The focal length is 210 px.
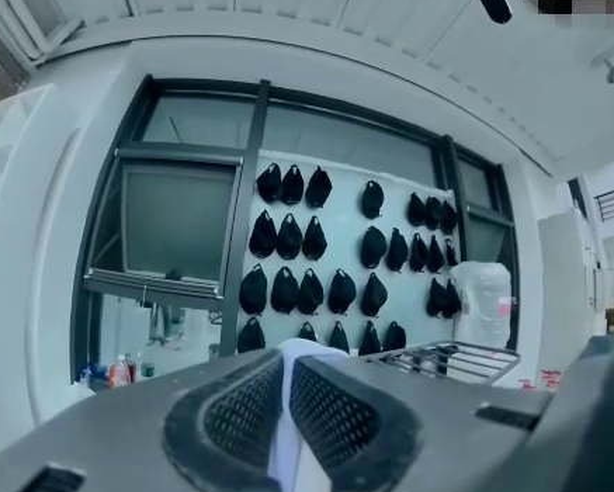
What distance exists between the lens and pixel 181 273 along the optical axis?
1189 millimetres

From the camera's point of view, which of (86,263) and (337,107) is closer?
(86,263)

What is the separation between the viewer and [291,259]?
1.226 meters

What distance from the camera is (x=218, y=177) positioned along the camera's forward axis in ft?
4.023

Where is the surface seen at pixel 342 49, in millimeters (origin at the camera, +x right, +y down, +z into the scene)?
(282, -1343, 1152)

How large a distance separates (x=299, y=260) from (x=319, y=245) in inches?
5.79

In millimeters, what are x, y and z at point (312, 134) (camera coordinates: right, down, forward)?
(57, -850, 1510)

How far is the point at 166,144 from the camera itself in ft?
3.422

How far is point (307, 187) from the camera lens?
4.289 ft

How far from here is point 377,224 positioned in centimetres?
141.9

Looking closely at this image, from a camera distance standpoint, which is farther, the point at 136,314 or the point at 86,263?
the point at 136,314

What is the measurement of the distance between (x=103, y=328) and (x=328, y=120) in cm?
224.4

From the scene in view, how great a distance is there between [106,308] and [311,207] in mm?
1501

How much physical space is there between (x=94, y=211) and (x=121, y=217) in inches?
8.85

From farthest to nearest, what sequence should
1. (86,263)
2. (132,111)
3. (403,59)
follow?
1. (403,59)
2. (132,111)
3. (86,263)

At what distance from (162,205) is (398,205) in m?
1.620

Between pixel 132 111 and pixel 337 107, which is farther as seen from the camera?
pixel 337 107

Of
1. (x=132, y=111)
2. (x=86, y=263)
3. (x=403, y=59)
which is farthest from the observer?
(x=403, y=59)

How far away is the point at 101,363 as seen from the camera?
2.967 feet

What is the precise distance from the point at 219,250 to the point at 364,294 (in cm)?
93.0

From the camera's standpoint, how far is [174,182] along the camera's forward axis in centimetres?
116.6

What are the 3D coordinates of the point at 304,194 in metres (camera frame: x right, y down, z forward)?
(-0.015, -0.321, 1.309)

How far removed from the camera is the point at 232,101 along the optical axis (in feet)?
4.549
